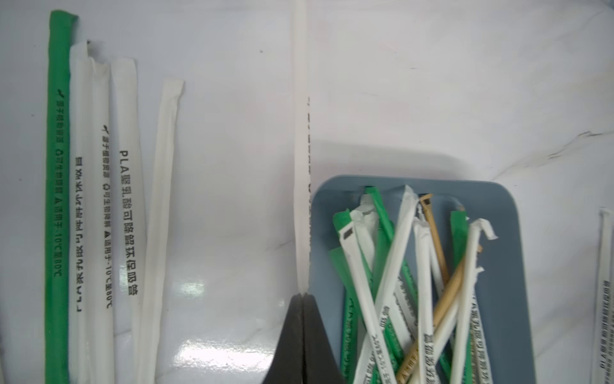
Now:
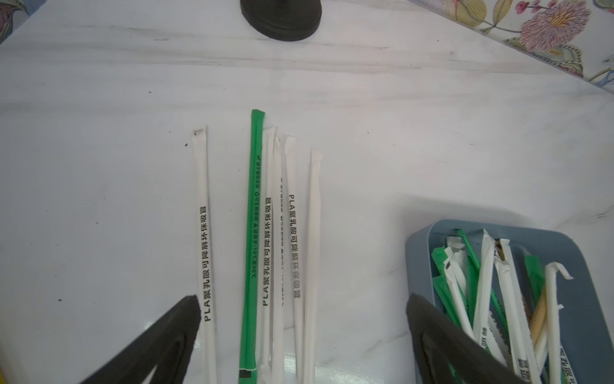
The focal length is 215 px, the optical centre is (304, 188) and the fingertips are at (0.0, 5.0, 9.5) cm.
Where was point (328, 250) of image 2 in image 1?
[185, 227]
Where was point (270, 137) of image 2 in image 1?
[79, 57]
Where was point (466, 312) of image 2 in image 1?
[369, 288]
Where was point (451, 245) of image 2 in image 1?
[360, 206]
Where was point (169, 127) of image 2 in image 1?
out of view
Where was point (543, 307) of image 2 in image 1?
[460, 272]
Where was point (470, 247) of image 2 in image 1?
[381, 209]
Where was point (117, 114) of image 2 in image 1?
out of view
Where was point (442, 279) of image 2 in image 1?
[340, 252]
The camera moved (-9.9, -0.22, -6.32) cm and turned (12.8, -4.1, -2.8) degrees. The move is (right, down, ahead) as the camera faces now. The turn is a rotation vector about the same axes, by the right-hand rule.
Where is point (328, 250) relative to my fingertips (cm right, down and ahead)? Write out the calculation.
Same point in image 1: (185, 227)
Lens distortion: small
With the camera's turn undone = (185, 227) rotated by (-12.8, 4.1, 2.8) degrees = (195, 271)
Parallax in x = 195 - 328 = -133 px
Pixels from centre = 195 - 304 = -109 px
Depth = (focal length × move right - pixels from centre × move ahead) / parallax = (215 × (-9.9) - (-109) × (-6.32)) / (-133) = (-2128.5 - 688.88) / (-133) = -2817.38 / (-133) = 21.2 cm
Right of the camera ≈ 2.4 cm
Down from the camera ≈ 5.8 cm
Offset = (right, down, depth) - fingertips = (2.4, 5.8, 21.2) - (0.0, 5.0, 9.5) = (2.4, 0.8, 11.7) cm
Between the fingers? no
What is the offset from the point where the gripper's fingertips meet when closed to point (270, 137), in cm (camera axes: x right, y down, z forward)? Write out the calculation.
Same point in image 1: (79, 57)
Lens distortion: small
With the camera's turn undone = (79, 57) rotated by (-12.8, 4.1, 2.8) degrees = (133, 113)
Parallax in x = 133 - 270 = -137 px
Pixels from centre = 133 - 304 = -171 px
Depth = (focal length × move right - pixels from centre × move ahead) / parallax = (215 × (-9.9) - (-171) × (-6.32)) / (-137) = (-2128.5 - 1080.72) / (-137) = -3209.22 / (-137) = 23.4 cm
Right of the camera ≈ -3.7 cm
Down from the camera ≈ -5.2 cm
Offset = (right, down, depth) - fingertips = (-3.7, -5.2, 23.4) - (0.0, 5.0, 9.5) = (-3.7, -10.2, 13.9) cm
Between the fingers? no
